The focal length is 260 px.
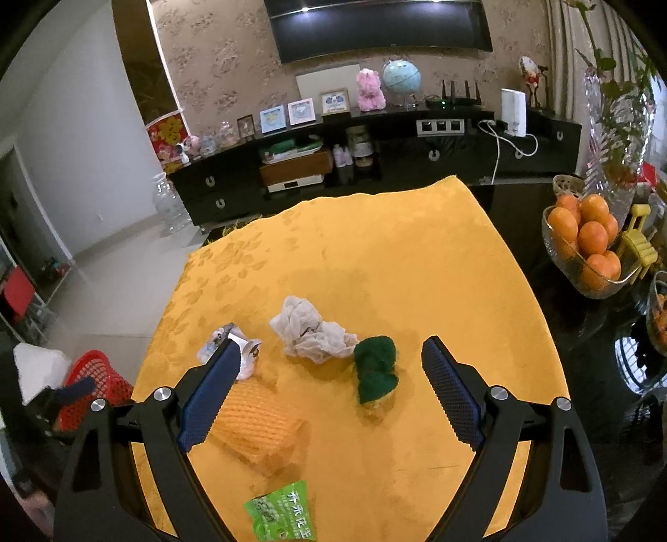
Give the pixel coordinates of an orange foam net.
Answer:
(260, 430)

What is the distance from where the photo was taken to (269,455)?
0.186 meters

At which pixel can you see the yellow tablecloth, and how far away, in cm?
(396, 259), 33.7 cm

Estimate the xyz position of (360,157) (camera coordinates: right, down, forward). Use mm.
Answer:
(153, -617, 1259)

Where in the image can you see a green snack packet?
(284,515)

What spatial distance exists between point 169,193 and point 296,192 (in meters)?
0.973

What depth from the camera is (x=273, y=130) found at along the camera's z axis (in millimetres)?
1055

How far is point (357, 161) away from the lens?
1.295m

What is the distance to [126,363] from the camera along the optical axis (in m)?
0.795

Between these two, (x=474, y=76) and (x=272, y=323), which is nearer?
(x=272, y=323)

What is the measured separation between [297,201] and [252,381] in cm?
114.3

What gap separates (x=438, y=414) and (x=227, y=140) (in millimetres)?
1360

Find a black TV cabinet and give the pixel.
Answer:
(374, 158)

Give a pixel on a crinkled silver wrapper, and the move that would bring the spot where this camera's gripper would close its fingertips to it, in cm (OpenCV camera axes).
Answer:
(248, 356), offset (-8.4, 4.4, 10.7)

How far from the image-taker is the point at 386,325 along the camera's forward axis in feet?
0.874

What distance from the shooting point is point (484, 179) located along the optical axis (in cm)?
104.6

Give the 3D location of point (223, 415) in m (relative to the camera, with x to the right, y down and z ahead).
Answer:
(-0.096, 0.125, 0.189)

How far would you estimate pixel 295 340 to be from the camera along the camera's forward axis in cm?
24.9

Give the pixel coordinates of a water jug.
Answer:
(169, 204)

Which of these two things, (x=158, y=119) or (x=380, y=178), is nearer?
(x=380, y=178)

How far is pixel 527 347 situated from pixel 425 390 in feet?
0.379

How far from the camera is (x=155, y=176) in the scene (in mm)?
1366

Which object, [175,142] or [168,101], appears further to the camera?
[175,142]
